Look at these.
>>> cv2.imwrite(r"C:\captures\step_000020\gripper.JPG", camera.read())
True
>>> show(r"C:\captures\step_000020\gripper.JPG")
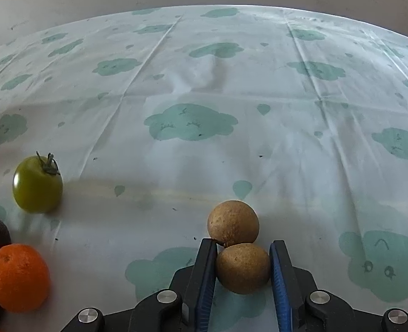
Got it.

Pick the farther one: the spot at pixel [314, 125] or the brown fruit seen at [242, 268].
the spot at pixel [314, 125]
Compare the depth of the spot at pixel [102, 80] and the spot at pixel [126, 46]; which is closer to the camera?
the spot at pixel [102, 80]
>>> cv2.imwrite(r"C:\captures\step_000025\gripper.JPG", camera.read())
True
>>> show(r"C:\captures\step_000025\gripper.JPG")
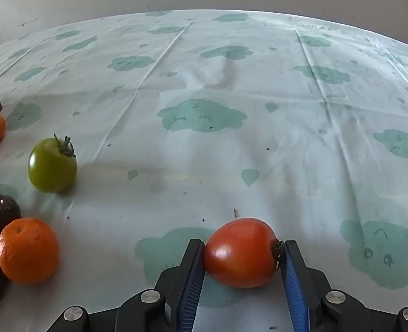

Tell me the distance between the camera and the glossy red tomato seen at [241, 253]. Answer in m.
0.101 m
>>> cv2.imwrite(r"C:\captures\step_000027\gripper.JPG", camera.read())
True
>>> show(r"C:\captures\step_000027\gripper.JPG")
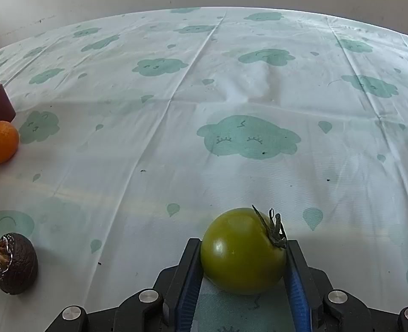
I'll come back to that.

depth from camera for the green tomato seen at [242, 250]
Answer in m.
0.094 m
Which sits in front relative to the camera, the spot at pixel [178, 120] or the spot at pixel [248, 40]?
the spot at pixel [178, 120]
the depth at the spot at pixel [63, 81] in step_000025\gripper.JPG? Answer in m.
0.288 m
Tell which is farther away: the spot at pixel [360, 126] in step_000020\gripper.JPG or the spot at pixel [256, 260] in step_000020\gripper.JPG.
the spot at pixel [360, 126] in step_000020\gripper.JPG
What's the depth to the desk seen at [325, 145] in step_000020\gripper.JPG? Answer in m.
0.178 m
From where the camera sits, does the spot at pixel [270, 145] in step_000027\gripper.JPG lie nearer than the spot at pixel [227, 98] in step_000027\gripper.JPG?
yep
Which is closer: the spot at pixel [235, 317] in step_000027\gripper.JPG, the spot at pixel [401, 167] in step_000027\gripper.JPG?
the spot at pixel [235, 317] in step_000027\gripper.JPG
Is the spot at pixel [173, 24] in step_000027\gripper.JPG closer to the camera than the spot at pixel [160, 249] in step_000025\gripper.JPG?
nope
